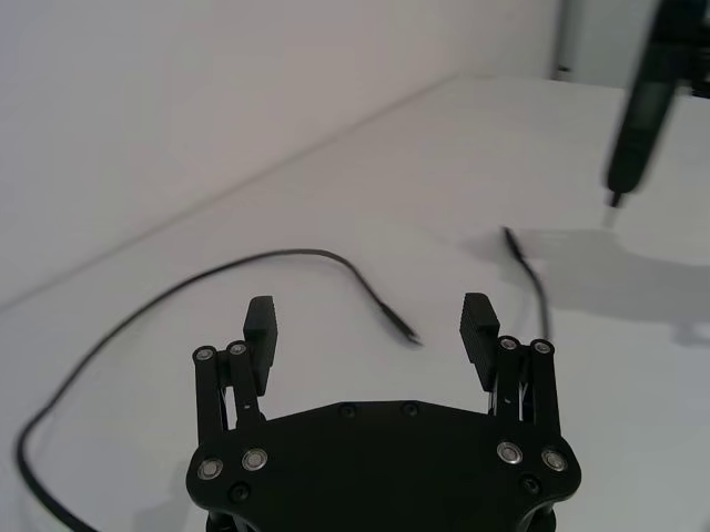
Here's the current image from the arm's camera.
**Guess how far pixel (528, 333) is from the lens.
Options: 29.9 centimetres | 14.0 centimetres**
29.9 centimetres

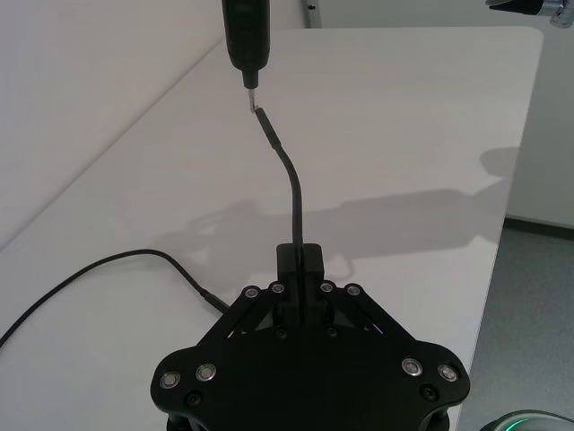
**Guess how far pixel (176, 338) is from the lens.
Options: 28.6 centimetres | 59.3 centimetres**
28.6 centimetres

